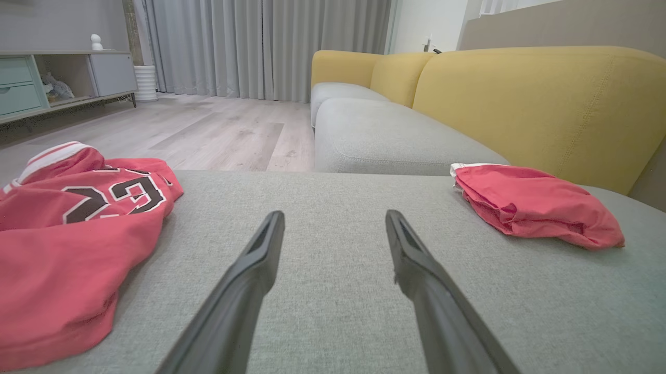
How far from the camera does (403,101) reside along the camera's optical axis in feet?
5.696

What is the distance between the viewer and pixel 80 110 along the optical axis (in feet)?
7.107

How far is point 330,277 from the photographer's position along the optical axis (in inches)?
8.84

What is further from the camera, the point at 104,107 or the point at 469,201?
the point at 104,107

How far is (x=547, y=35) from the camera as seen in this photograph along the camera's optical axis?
1.036 meters

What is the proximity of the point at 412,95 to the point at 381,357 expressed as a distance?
175.9 cm

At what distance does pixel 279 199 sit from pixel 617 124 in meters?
0.846

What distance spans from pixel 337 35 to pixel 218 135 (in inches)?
91.88

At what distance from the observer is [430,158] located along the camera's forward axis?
2.289 ft

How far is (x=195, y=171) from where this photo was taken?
0.426m

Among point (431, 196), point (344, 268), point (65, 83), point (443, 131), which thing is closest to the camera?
point (344, 268)

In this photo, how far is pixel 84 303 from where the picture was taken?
0.158 meters

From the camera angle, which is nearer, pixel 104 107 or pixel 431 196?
pixel 431 196

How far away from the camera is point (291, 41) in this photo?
322.2 cm

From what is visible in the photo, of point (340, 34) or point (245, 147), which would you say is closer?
point (245, 147)

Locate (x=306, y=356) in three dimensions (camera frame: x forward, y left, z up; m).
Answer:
(0.168, 0.018, -0.106)

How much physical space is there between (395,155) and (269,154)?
106.9 centimetres

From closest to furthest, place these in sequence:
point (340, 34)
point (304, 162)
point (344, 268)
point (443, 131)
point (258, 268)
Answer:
point (258, 268), point (344, 268), point (443, 131), point (304, 162), point (340, 34)

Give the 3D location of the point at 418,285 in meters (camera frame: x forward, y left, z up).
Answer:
(0.081, -0.027, -0.028)

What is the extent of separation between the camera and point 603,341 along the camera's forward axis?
0.640 ft

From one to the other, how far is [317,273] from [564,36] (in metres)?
1.389

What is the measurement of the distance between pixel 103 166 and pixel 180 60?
372.6cm

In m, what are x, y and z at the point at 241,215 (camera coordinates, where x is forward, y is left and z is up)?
(0.299, 0.108, -0.020)
